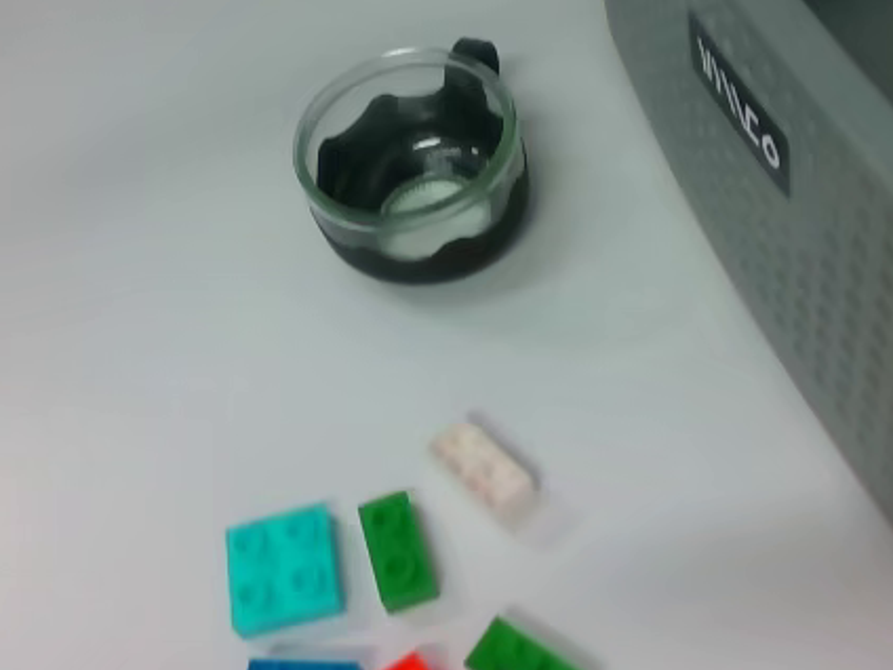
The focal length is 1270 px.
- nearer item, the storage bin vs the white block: the storage bin
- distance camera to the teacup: 44.9 centimetres
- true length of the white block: 3.6 centimetres
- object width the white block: 1.6 centimetres
